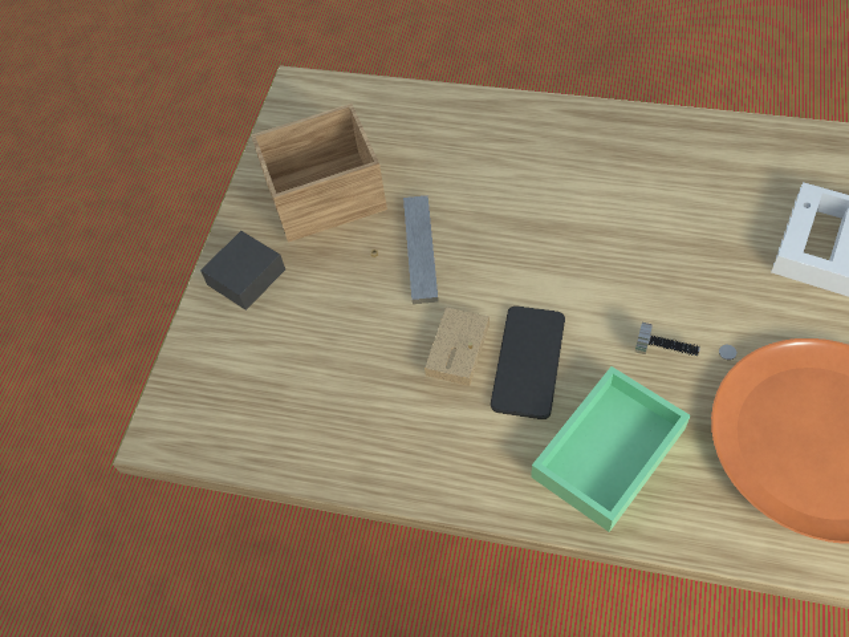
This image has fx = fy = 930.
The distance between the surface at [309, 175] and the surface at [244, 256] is 0.179 m.
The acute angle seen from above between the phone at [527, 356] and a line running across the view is 78°.
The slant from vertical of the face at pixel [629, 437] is 90°.
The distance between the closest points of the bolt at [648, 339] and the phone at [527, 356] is 0.089 m.
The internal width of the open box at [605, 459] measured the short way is 0.092 m.
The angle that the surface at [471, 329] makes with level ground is 0°.
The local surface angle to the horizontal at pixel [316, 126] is 90°.
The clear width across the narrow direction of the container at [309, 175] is 0.109 m.
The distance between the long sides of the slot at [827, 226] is 0.036 m.
